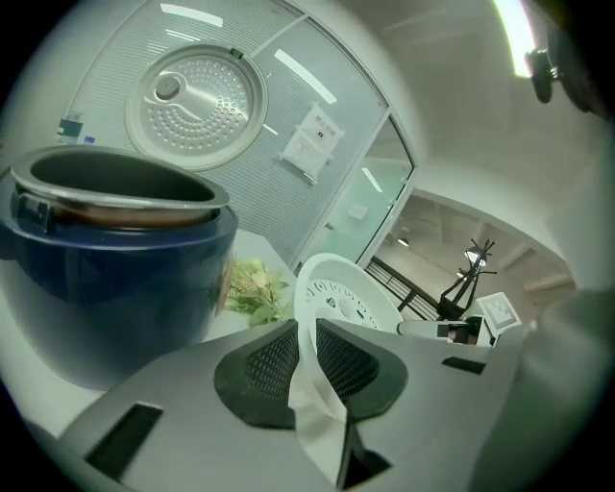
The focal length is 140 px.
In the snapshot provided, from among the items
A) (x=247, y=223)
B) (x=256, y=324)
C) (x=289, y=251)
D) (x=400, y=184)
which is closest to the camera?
(x=256, y=324)

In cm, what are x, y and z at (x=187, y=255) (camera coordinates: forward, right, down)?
(8.3, -8.2, 0.5)

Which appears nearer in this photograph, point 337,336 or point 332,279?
point 337,336

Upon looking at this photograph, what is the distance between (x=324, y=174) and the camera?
3.560 ft

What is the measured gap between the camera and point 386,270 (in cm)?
179.9

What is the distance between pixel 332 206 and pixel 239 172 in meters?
0.788

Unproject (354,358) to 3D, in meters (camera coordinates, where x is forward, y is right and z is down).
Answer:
(0.069, 0.026, 0.063)

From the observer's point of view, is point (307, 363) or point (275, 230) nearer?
point (307, 363)

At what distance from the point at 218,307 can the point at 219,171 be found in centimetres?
91.6

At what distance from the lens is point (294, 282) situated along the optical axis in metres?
0.559

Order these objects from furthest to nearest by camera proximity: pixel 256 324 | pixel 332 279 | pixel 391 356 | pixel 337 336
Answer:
pixel 256 324, pixel 332 279, pixel 337 336, pixel 391 356

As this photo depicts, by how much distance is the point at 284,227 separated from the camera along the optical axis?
116.6cm

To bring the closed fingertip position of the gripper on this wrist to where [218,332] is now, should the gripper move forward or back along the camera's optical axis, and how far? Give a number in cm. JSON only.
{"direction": "forward", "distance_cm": 11.2}

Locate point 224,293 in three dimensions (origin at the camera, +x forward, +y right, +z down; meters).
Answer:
(0.164, -0.105, 0.058)

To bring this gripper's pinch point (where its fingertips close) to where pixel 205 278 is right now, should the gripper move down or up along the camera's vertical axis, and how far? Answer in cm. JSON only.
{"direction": "up", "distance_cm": 2.8}

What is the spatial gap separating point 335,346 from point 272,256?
2.041 feet

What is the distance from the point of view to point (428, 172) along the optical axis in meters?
1.553

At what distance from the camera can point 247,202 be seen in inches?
36.91

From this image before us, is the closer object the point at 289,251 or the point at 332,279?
the point at 332,279

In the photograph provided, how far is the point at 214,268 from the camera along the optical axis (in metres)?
0.116

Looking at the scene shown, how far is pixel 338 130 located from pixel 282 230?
36.02 inches

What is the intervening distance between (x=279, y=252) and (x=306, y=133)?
0.956 m

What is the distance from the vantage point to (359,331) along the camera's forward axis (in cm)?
8.6

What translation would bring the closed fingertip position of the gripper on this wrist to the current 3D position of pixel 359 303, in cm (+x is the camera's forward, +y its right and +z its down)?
(9.9, 7.2, 3.2)

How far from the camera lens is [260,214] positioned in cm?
102.5

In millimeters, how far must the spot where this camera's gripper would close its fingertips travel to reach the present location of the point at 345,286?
111

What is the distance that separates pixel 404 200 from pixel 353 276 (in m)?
2.048
